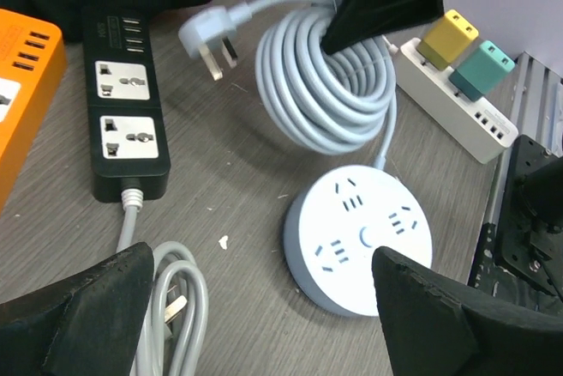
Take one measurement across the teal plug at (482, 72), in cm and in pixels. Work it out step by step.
Actual size ≈ 4.0 cm
Edges: (467, 57), (495, 85)
Apparent size = √((495 − 467)² + (85 − 57)²) = 40 px
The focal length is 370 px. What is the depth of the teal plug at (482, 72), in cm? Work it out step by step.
Distance = focal length × actual size ÷ apparent size = 370 × 4.0 ÷ 40 = 37.0 cm
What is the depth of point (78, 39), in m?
0.295
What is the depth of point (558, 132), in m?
0.489
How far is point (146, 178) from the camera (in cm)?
23.7
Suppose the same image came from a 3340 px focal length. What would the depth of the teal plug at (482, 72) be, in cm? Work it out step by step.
Distance = focal length × actual size ÷ apparent size = 3340 × 4.0 ÷ 40 = 334.0 cm
